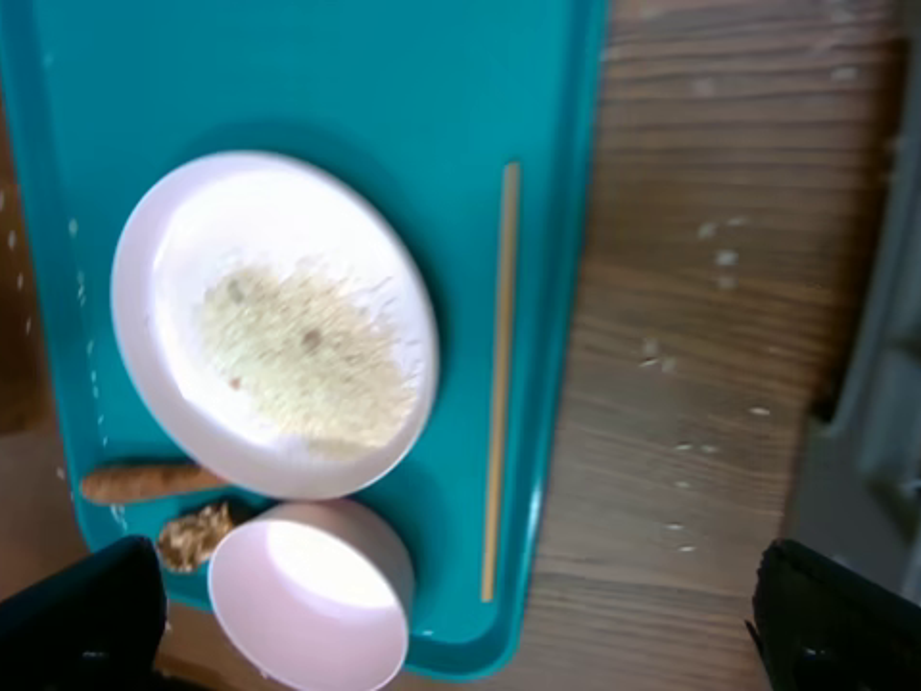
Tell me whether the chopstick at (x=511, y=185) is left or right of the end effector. Looks like right.
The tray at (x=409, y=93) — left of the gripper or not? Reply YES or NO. YES
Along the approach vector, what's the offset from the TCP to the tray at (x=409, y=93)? The tray at (x=409, y=93): 9.0 in.
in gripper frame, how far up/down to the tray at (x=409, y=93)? It's 2.3 in up.
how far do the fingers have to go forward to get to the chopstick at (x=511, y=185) 8.3 in.
